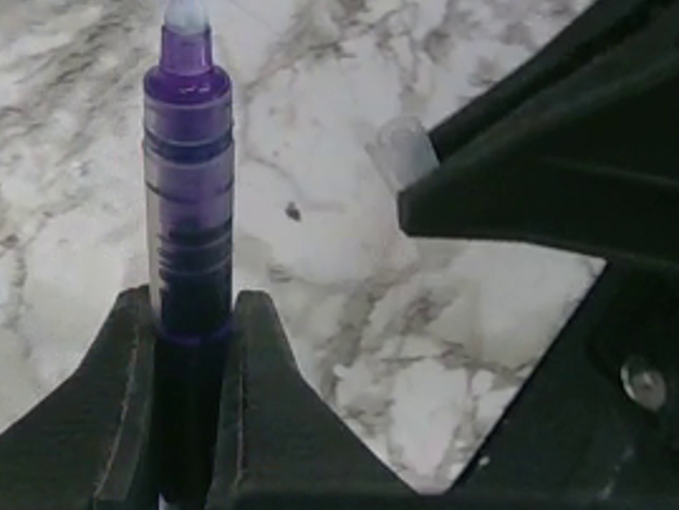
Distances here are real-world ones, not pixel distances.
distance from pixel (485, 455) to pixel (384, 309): 8.3 centimetres
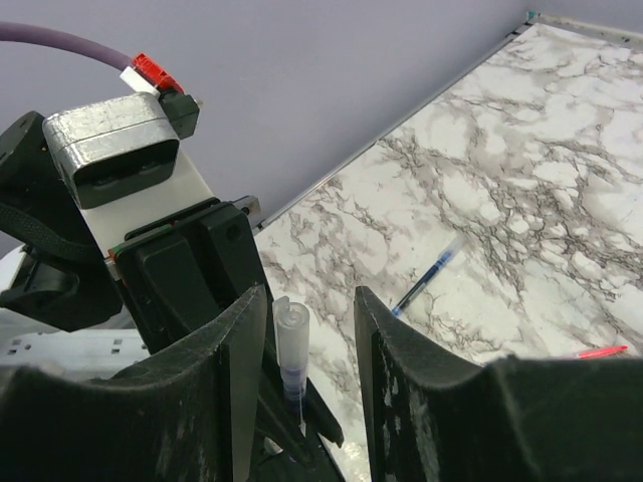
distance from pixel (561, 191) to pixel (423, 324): 25.6 centimetres
